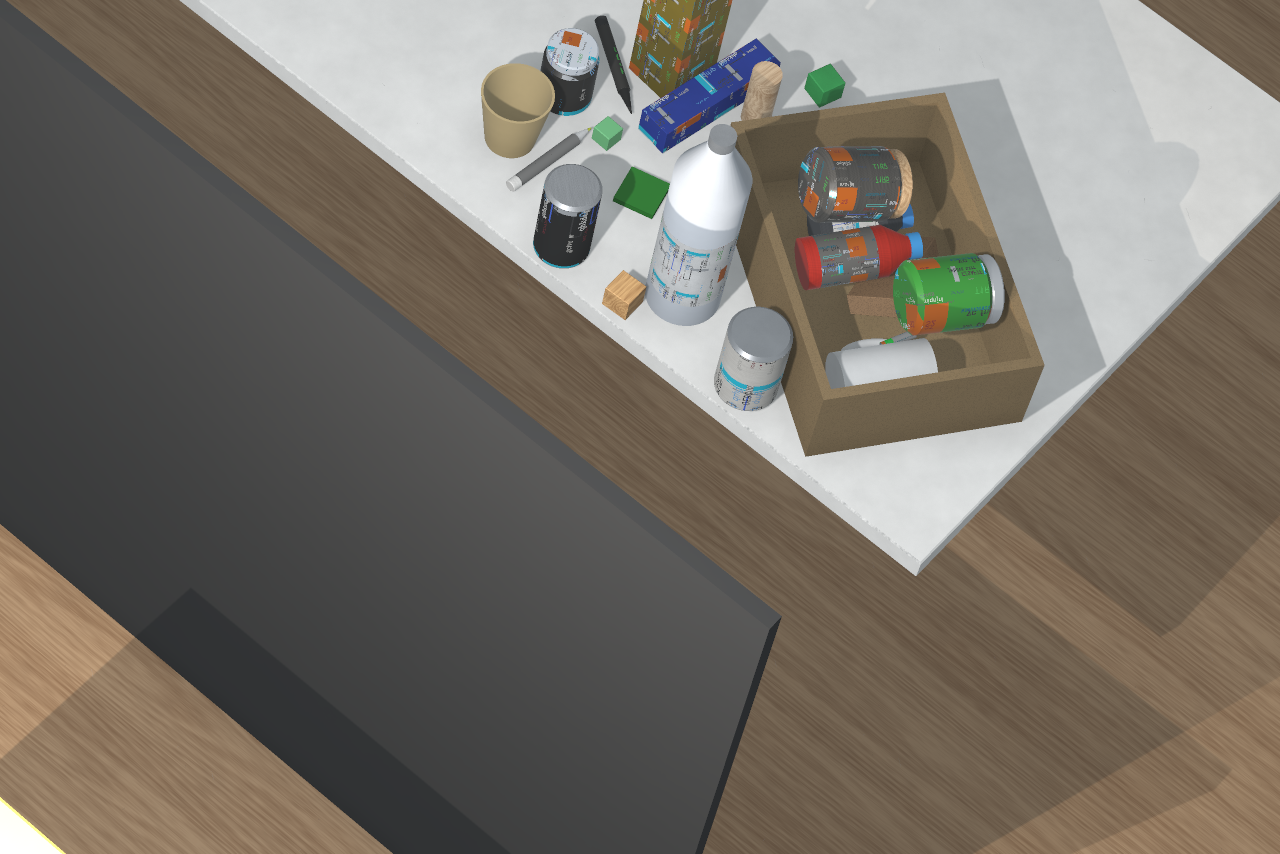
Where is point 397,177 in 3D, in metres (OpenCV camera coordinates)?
(-0.332, -0.341, 5.571)

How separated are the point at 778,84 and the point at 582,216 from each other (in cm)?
32.3

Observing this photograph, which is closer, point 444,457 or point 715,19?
point 444,457

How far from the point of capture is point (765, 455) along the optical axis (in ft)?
15.065

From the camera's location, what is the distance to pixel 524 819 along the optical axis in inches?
185.57

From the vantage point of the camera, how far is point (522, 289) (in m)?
5.502

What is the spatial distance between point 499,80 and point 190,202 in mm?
545

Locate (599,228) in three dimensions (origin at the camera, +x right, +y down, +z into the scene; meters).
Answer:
(-0.047, -0.229, 4.698)

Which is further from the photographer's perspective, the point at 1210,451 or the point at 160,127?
the point at 1210,451

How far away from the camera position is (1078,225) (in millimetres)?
4792

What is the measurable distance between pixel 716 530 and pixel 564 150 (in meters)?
0.784

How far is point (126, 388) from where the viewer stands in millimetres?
4690

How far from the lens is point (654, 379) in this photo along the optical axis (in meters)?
5.454

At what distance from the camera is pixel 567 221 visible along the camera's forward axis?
4.577 metres

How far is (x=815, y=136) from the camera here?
15.426 ft

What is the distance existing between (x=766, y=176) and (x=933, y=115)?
0.677 feet

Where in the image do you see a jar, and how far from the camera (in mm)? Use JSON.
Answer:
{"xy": [948, 293], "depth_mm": 4535}

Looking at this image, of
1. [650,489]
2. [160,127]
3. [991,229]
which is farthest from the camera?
[650,489]
